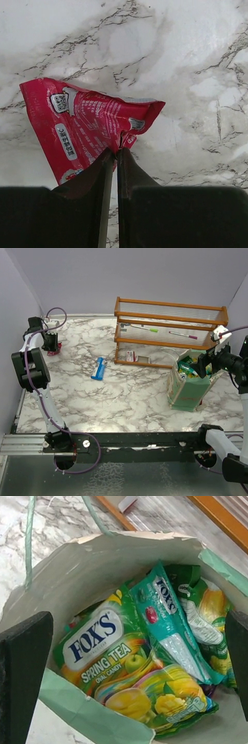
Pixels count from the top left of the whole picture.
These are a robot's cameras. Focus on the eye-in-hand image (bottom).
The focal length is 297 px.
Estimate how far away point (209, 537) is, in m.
0.493
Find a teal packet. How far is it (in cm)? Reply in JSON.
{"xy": [170, 620], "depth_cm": 30.6}
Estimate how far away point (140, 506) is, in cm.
49.6
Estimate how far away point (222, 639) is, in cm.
28.9
